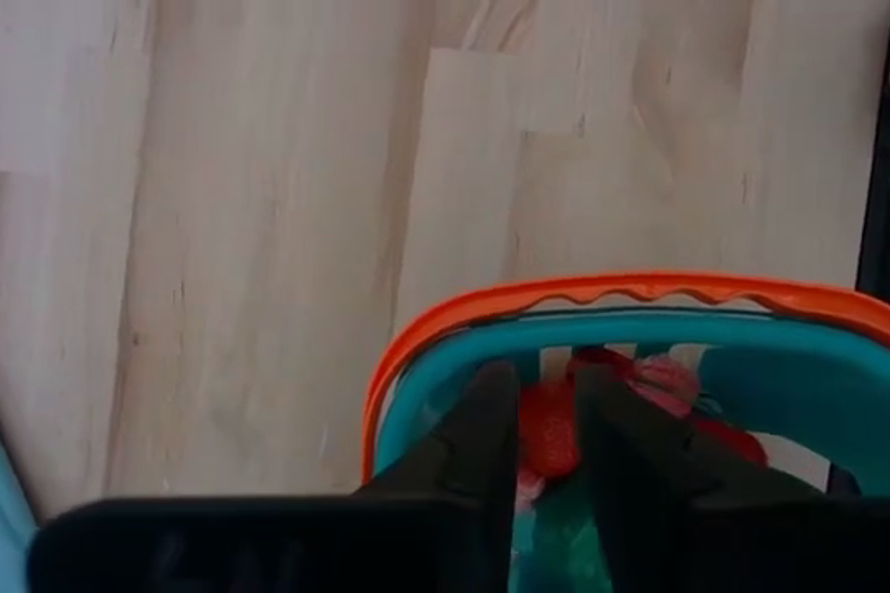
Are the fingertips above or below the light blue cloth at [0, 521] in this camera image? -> above
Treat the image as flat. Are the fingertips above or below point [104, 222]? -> below
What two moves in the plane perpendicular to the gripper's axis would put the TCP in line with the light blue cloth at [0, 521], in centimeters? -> 24.9 cm left, 13.1 cm down
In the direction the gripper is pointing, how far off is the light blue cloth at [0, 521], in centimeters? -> 10.6 cm
